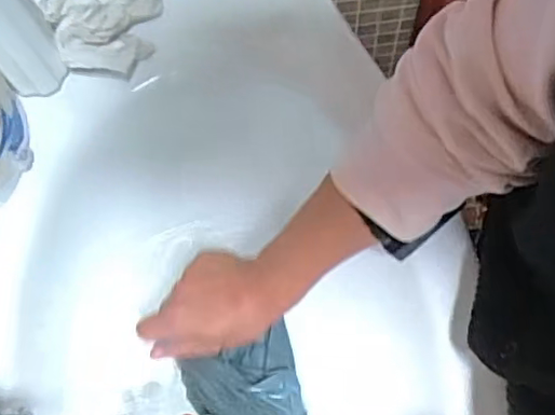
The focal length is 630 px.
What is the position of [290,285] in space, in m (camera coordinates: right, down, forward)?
(0.010, 0.057, 0.467)

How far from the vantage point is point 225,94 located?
0.59m

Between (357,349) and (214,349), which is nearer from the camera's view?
(214,349)

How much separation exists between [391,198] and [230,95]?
24.2cm

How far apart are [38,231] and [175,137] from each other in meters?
0.16

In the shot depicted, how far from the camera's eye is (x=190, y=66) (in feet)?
1.91

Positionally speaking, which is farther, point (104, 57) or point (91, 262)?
point (91, 262)

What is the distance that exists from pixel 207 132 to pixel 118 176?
0.319 ft

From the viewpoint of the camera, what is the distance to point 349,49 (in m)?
0.56

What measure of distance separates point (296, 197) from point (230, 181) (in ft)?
0.22

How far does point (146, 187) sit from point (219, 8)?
186 millimetres

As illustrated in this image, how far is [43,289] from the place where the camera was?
0.63m

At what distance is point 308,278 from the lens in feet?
1.51

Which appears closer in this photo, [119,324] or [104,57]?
[104,57]

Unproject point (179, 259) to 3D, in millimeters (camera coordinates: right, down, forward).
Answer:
(-99, 52, 656)

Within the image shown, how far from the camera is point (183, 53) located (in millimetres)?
581

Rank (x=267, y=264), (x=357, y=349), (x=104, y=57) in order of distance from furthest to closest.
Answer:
(x=357, y=349) → (x=104, y=57) → (x=267, y=264)

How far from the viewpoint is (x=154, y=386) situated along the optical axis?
2.064 ft

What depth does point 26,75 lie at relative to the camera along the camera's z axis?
54.2cm

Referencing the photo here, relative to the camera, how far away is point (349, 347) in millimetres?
621

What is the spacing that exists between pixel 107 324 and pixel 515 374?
0.41m

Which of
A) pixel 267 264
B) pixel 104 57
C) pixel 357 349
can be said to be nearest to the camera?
pixel 267 264

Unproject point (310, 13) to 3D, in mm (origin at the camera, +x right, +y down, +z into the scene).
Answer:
(30, -176, 568)
